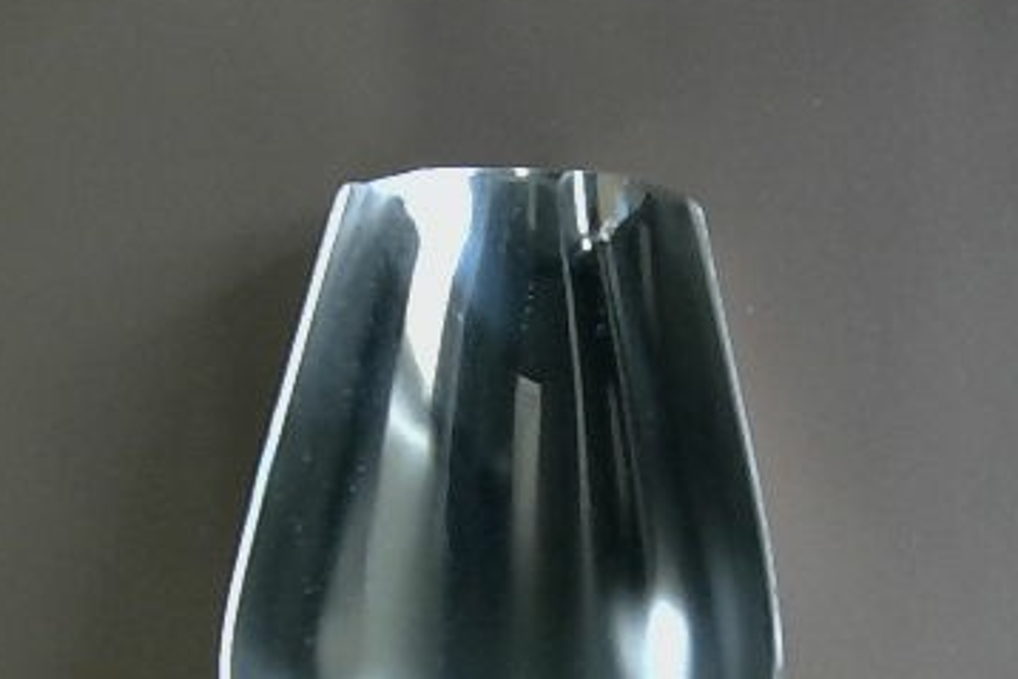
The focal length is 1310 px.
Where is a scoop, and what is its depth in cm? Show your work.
Location: (501, 646)
Edge pixels: (223, 676), (777, 676)
Size in pixels = 777 - 223 = 554 px
Physical size ~ 9.5 cm
Depth = focal length * physical size / size in pixels = 1310 * 9.5 / 554 = 22.5 cm
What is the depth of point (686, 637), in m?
0.238
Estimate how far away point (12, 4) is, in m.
0.272
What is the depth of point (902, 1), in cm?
26.7
